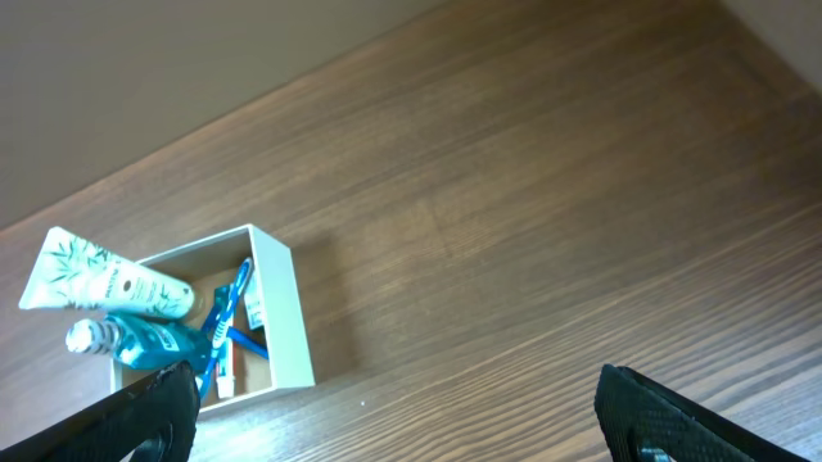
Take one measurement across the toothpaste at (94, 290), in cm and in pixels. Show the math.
True span ≈ 13.9 cm
Edges: (35, 265), (156, 316)
Apparent span = √((156 − 35)² + (316 − 265)²) = 131 px
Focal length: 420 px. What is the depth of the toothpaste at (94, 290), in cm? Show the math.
Depth = focal length × true span / apparent span = 420 × 13.9 / 131 = 44.6 cm
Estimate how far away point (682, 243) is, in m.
0.480
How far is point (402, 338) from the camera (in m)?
0.503
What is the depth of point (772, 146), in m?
0.499
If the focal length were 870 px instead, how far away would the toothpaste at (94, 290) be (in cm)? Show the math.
Depth = focal length × true span / apparent span = 870 × 13.9 / 131 = 92.3 cm
